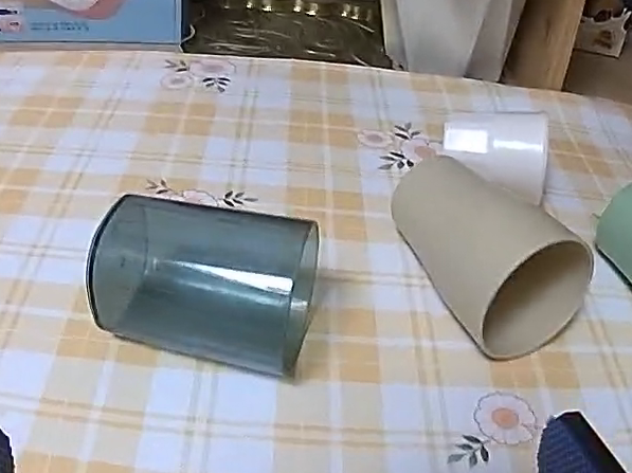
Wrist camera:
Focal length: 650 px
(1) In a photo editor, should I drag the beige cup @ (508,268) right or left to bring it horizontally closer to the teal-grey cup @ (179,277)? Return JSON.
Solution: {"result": "left"}
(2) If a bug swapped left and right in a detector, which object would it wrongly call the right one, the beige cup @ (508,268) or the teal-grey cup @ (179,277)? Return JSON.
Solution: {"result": "the teal-grey cup"}
